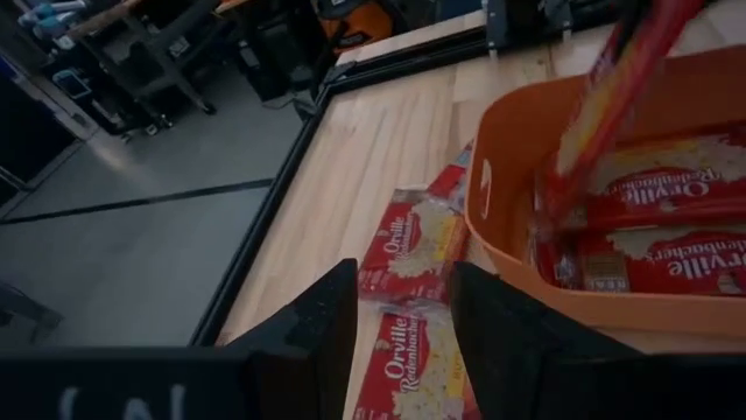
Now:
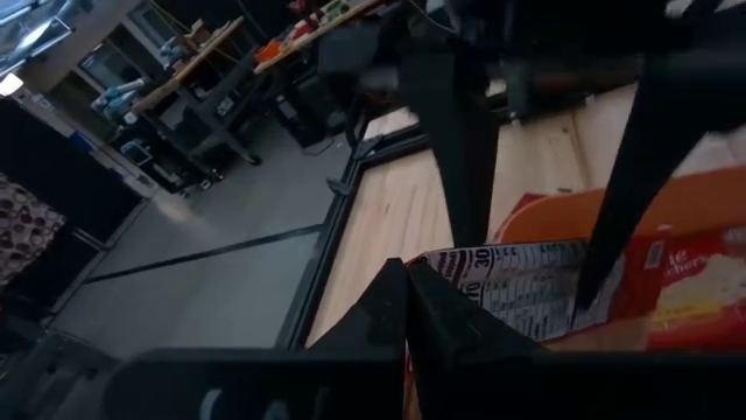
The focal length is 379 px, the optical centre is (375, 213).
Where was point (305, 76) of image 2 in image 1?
[273, 23]
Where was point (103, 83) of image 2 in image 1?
[30, 2]
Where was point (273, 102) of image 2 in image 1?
[234, 47]
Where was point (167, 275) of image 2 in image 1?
[101, 221]
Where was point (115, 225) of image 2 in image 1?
[42, 165]
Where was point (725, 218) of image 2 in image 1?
[692, 117]
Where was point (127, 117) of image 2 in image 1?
[62, 41]
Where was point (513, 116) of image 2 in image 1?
[491, 45]
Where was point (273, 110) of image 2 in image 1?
[233, 56]
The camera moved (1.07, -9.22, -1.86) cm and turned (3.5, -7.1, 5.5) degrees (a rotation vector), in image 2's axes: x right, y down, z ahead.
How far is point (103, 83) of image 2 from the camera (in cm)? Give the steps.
Same point in image 1: (30, 2)
Lens distortion: small
Without the rotation = (30, 2) rotated by (-3.5, 7.1, -5.5) degrees = (100, 77)
Parallax in y = 77 − 83 = -6 px, too small to triangulate
Estimated depth ≈ 446.0 cm
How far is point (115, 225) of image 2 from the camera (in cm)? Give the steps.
Same point in image 1: (42, 165)
Lens distortion: small
Without the rotation = (42, 165) rotated by (-3.5, 7.1, -5.5) degrees = (117, 219)
Parallax in y = 219 − 225 = -6 px, too small to triangulate
Estimated depth ≈ 478.5 cm
